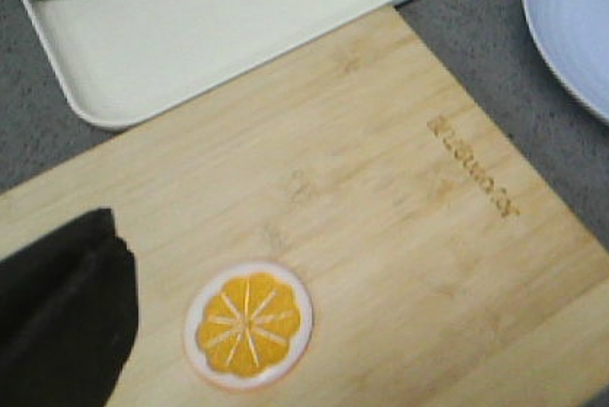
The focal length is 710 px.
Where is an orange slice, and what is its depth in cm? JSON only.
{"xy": [249, 318], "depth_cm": 32.3}
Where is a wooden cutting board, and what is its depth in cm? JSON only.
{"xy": [472, 311], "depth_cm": 32.5}
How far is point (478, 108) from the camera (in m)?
0.385
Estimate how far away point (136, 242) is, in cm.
34.9
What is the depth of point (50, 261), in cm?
8.2
